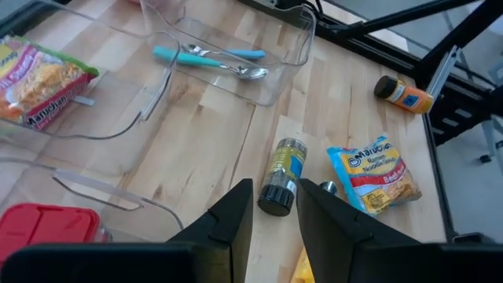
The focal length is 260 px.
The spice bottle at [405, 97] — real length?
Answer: That's around 125 mm.
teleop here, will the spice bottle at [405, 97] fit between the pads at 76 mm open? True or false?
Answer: True
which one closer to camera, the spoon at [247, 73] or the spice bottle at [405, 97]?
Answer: The spoon is closer to the camera.
